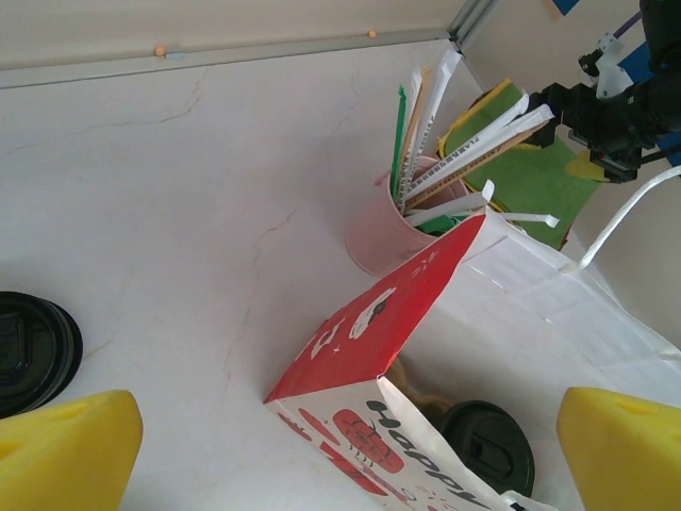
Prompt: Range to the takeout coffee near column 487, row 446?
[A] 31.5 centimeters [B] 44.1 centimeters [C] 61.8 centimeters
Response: A

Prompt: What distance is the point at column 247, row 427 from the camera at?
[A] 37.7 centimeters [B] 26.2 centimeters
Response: A

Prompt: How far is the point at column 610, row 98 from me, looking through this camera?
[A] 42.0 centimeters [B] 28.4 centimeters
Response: A

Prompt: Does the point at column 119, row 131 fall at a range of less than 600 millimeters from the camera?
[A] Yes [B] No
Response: A

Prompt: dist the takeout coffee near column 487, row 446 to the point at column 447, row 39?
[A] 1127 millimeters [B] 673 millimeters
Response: B

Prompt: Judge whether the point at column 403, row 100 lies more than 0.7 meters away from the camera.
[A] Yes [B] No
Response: B

